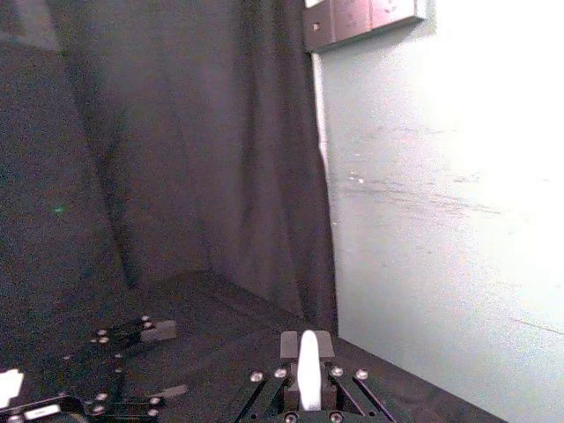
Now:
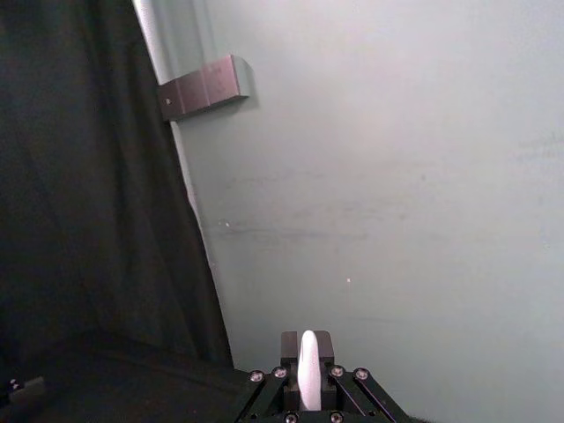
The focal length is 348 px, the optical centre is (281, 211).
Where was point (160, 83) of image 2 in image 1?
[309, 4]
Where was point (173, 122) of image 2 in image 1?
[315, 54]
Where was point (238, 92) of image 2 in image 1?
[414, 12]
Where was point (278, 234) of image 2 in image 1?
[426, 201]
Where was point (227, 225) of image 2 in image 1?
[361, 181]
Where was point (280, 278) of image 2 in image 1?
[417, 253]
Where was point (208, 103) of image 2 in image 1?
[368, 28]
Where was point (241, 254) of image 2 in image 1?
[372, 217]
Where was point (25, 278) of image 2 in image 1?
[153, 207]
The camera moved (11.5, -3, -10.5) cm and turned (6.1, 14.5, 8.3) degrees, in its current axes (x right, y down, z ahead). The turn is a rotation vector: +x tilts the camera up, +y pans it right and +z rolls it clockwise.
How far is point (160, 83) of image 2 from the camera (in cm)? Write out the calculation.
In image 1: (309, 4)
Lens distortion: small
With the camera's turn undone = (309, 4) rotated by (-6.1, -14.5, -8.3) degrees = (195, 52)
Parallax in x = 195 − 160 = 35 px
Pixels from centre = 195 − 281 = -86 px
Depth = (focal length × move right − pixels from centre × move ahead) / parallax = (348 × 11.5 − (-86) × (-10.5)) / 35 = (4002 − 903) / 35 = 3099 / 35 = 88.5 cm
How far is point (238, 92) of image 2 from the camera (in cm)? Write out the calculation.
In image 1: (414, 12)
Lens distortion: small
With the camera's turn undone = (414, 12) rotated by (-6.1, -14.5, -8.3) degrees = (292, 58)
Parallax in x = 292 − 238 = 54 px
Pixels from centre = 292 − 281 = 11 px
Depth = (focal length × move right − pixels from centre × move ahead) / parallax = (348 × 11.5 − 11 × (-10.5)) / 54 = (4002 − (-115.5)) / 54 = 4117.5 / 54 = 76.2 cm
